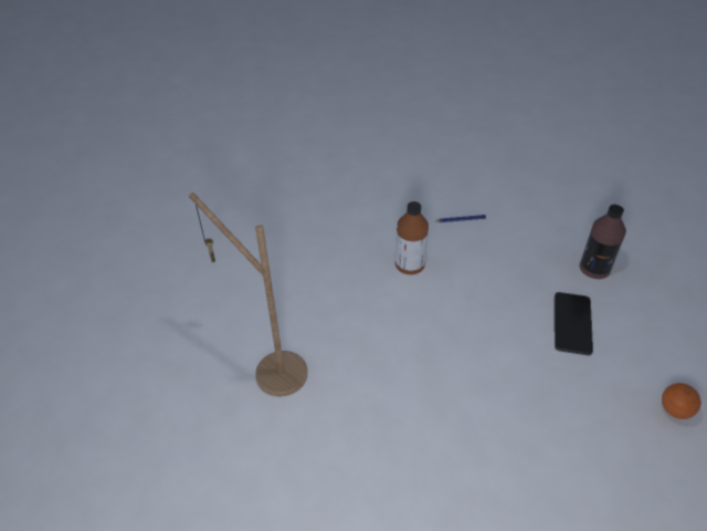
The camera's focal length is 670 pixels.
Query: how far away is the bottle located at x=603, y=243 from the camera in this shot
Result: Approx. 141 cm
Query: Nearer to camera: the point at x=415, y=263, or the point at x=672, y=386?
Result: The point at x=672, y=386
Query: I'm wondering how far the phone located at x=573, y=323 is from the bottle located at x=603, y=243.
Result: Approx. 18 cm
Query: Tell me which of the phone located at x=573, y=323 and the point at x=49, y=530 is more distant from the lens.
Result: The phone located at x=573, y=323
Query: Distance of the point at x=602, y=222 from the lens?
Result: Approx. 140 cm
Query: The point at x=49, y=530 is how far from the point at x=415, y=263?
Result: Approx. 86 cm
